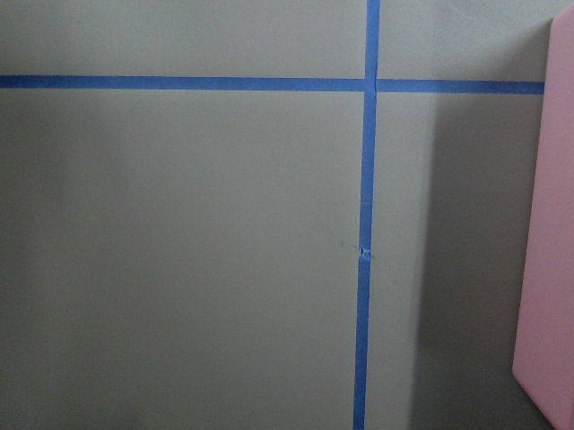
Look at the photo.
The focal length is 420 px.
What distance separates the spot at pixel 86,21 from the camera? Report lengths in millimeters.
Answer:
325
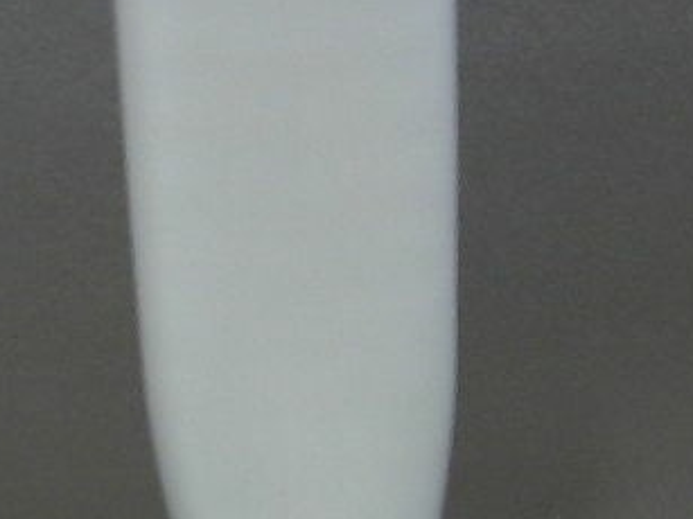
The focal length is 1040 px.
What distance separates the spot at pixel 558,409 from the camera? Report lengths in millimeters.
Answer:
189
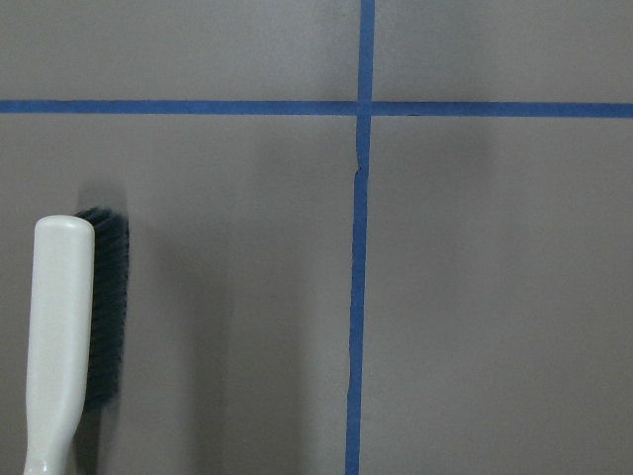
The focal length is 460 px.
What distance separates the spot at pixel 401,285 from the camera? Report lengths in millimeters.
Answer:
328
